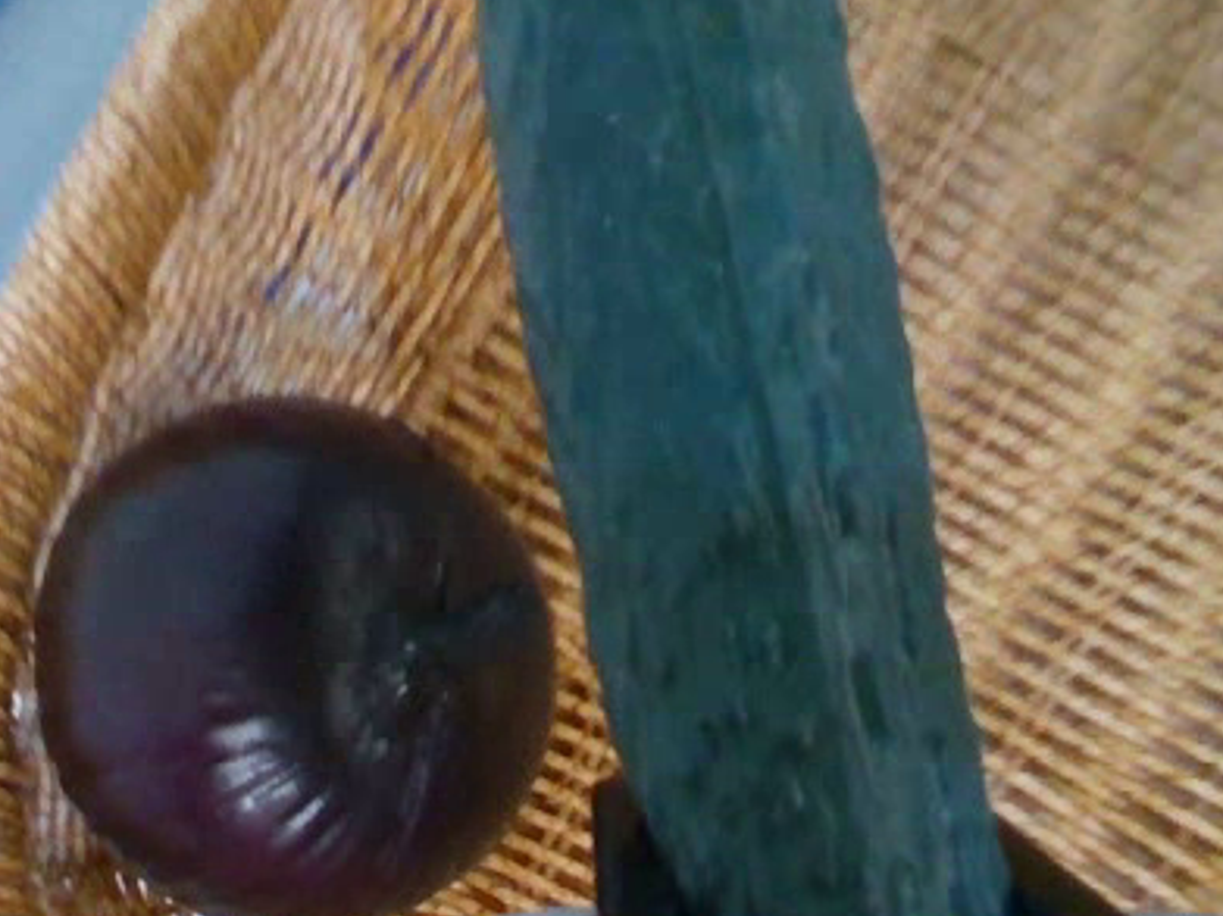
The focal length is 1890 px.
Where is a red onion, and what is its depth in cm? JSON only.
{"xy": [295, 661], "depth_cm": 26.2}
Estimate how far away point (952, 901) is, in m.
0.143
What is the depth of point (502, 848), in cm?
32.2
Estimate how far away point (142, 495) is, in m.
0.271
